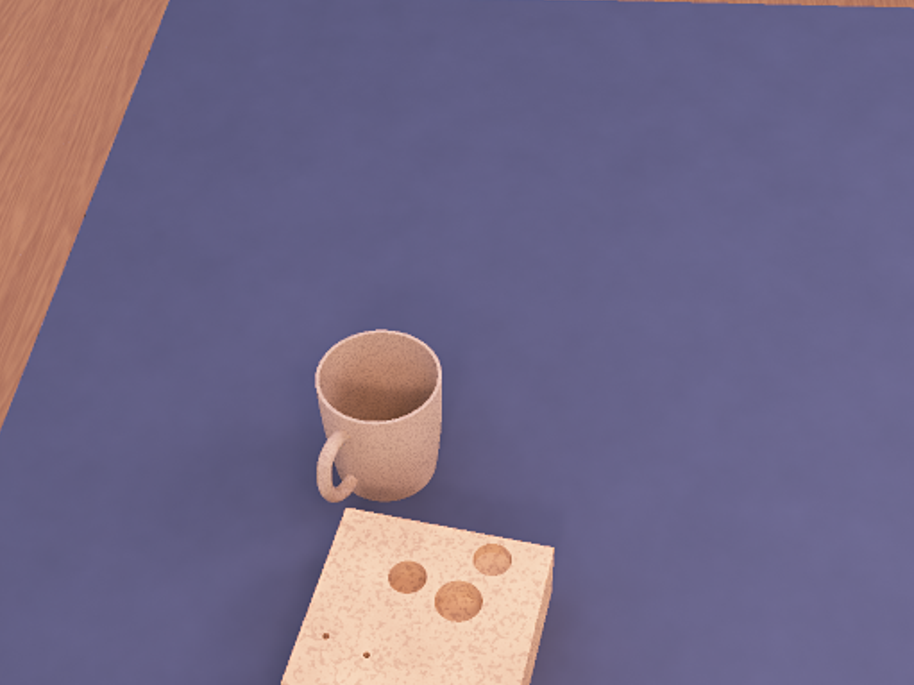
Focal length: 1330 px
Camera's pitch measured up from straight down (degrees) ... 43
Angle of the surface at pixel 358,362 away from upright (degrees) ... 2
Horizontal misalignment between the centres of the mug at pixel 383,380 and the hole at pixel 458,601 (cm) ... 16.0
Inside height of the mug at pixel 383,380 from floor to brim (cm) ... 9.0
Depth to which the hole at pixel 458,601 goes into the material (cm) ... 1.8
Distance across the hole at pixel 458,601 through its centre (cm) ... 3.0
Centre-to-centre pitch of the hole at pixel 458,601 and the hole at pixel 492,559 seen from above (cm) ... 3.7
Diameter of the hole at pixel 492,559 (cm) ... 2.5
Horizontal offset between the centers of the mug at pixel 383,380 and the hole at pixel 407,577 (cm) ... 13.5
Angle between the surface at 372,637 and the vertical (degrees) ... 90
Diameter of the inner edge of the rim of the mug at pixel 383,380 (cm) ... 8.0
